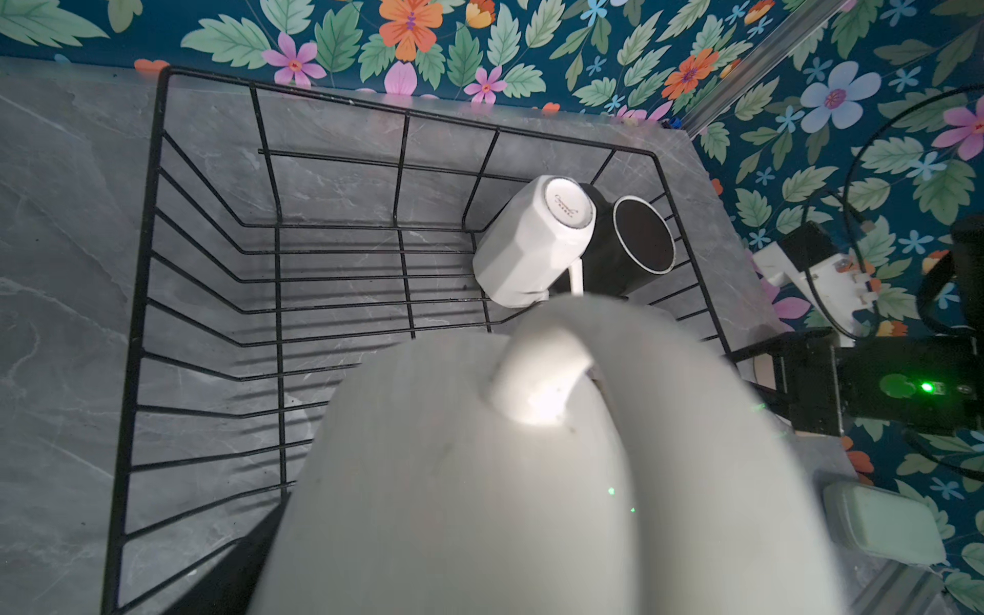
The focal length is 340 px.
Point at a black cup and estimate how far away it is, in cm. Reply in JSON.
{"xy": [630, 252], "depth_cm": 30.9}
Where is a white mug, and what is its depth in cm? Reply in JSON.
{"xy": [490, 496], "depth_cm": 5.8}
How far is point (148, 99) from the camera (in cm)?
32.5
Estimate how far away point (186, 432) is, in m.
0.256
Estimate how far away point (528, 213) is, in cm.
26.8
